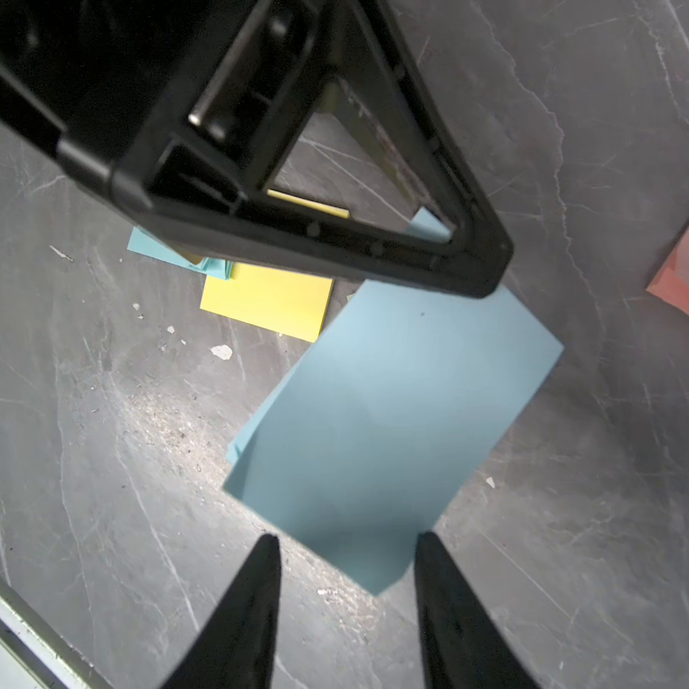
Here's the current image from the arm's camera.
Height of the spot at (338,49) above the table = 15.9 cm.
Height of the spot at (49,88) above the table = 18.3 cm.
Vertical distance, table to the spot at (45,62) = 18.5 cm.
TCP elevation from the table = 13.6 cm.
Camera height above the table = 23.5 cm.
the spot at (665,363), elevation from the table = 0.0 cm.
